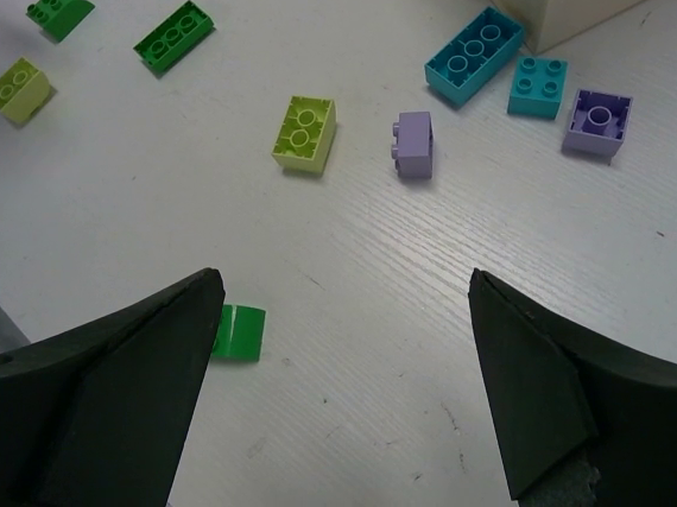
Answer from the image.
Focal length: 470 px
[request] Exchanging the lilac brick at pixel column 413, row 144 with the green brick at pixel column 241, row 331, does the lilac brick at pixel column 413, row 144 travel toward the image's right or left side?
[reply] left
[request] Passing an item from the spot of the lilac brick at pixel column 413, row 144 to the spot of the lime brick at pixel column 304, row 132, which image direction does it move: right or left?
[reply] left
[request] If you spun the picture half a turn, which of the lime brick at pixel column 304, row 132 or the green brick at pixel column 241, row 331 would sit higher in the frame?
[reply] the green brick
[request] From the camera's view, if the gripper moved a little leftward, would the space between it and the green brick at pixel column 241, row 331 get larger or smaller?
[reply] smaller
